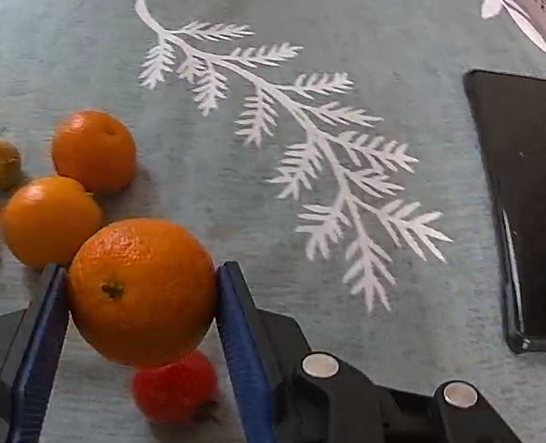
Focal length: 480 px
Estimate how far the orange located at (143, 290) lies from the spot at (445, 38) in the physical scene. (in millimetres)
268
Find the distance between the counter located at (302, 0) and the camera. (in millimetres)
314
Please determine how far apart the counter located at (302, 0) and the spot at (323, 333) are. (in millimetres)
239
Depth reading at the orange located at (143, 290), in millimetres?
105
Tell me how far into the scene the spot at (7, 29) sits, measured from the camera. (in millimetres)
303
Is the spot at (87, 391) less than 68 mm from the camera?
no
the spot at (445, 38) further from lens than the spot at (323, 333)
yes
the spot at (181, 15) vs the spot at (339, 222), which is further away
spot at (181, 15)
